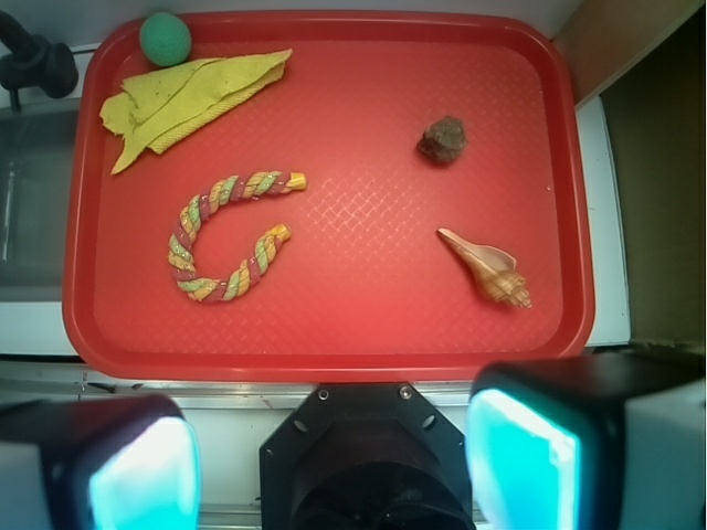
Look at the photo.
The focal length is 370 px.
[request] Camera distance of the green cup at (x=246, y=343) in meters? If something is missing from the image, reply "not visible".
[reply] not visible
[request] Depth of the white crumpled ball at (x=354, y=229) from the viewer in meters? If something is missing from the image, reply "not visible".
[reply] not visible
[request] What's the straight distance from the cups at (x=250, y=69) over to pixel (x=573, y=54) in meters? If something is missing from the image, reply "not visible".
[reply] not visible
[request] At which pixel can you see any tray, and how far away, in meters? If something is missing from the image, reply "not visible".
[reply] (x=333, y=343), 0.282 meters
